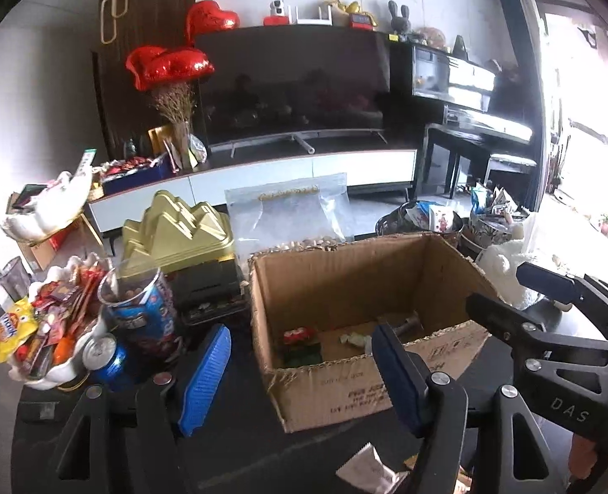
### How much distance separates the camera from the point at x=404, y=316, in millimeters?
361

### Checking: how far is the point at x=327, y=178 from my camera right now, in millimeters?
404

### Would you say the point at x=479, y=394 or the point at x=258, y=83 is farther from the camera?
point at x=258, y=83

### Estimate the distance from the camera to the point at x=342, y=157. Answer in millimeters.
1304

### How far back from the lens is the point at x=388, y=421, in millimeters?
242

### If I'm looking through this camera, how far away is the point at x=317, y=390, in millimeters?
175

